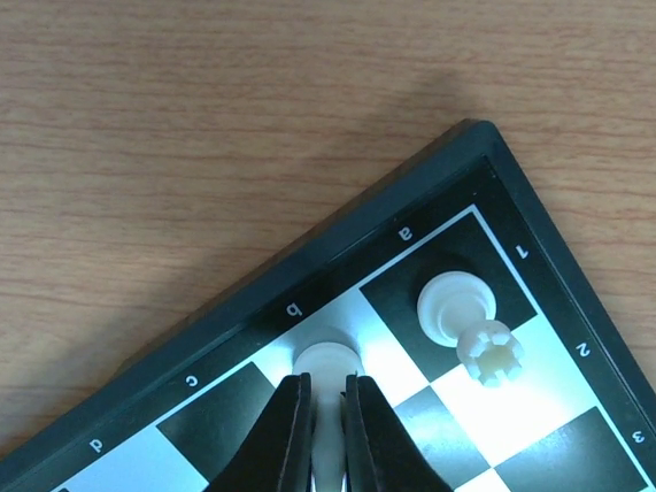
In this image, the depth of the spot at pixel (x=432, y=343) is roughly 11.0 centimetres.
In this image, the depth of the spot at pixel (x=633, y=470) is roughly 12.1 centimetres.
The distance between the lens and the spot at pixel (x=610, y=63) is 11.0 centimetres.
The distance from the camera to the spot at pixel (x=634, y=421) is 11.7 centimetres.
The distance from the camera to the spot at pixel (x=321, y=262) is 10.4 centimetres.
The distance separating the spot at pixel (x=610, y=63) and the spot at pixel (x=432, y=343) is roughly 8.2 centimetres.
